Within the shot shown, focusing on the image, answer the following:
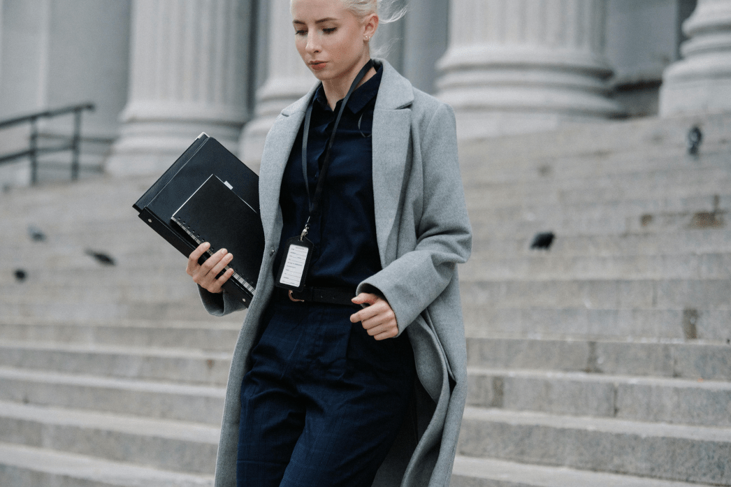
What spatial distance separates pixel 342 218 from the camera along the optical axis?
2.19 m

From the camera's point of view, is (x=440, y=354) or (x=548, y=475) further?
(x=548, y=475)

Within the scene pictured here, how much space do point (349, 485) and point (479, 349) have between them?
296cm

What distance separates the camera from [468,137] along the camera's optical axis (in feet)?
32.5

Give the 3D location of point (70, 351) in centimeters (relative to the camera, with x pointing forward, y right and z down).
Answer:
(658, -184, 67)

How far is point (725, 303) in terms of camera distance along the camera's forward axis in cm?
484

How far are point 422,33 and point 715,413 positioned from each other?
11.7m

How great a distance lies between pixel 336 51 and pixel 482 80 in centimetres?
820

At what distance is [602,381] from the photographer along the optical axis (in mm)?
4332

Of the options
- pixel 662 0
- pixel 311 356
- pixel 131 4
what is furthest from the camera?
pixel 131 4

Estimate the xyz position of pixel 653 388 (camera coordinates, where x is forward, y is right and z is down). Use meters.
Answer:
(4.16, 1.14, 0.57)

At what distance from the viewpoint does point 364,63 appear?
2302 millimetres

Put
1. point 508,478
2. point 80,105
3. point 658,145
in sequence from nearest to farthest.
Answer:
1. point 508,478
2. point 658,145
3. point 80,105

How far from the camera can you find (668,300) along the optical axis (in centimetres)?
500

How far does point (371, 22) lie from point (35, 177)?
44.0 feet

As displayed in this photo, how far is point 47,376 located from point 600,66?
6.29 m

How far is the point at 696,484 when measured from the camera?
12.1 feet

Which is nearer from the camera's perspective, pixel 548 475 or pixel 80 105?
pixel 548 475

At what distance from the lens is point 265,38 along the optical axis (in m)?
16.2

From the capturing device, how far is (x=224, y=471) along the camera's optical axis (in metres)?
2.31

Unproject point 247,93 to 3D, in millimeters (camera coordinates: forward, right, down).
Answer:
(15216, -1716, -2167)

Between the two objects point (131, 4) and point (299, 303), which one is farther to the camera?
point (131, 4)

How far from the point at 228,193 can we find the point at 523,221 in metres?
4.64
